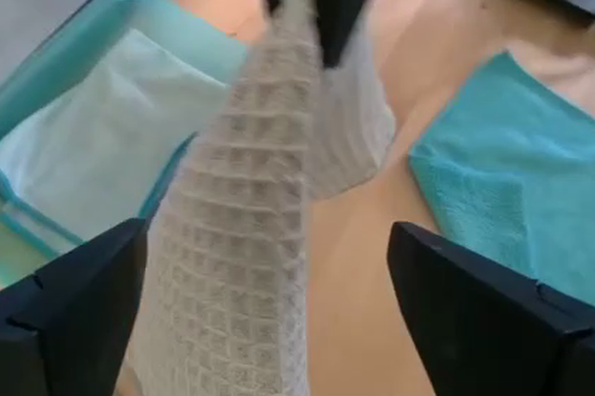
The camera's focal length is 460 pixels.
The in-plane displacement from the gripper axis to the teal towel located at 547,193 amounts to 277 mm right and 111 mm down.
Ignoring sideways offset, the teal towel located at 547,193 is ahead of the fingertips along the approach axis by 286 mm.
